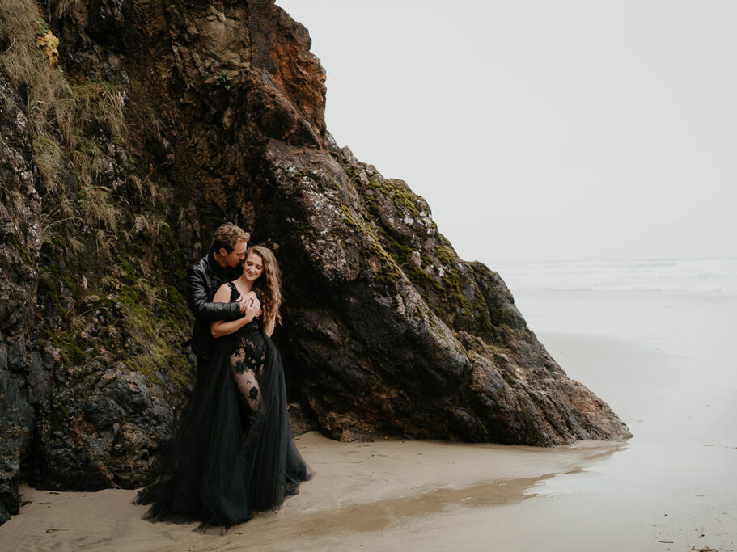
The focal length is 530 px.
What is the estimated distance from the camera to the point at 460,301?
7063mm

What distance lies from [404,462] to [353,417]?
92 cm

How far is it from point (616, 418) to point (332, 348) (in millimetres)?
3804

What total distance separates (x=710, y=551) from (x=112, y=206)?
6189 millimetres

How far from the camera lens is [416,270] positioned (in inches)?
267

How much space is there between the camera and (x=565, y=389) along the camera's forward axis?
672cm

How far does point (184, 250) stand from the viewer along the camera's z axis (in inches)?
256

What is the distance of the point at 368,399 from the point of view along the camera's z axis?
6.02 meters

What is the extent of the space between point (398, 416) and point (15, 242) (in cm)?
407

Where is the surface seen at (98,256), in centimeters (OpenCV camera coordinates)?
(-283, -20, 563)

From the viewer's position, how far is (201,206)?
668cm

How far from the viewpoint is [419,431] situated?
6087mm

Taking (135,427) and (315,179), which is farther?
(315,179)

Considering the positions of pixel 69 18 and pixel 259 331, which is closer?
pixel 259 331

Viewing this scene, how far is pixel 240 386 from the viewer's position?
457 centimetres

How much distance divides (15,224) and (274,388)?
2.47 meters

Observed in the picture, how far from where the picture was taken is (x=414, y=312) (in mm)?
5873

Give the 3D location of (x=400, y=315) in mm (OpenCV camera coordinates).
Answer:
(352, 430, 5789)

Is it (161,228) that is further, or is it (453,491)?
(161,228)

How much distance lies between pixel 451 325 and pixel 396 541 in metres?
3.48

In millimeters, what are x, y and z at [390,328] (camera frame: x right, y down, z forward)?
(238, 571, 5794)
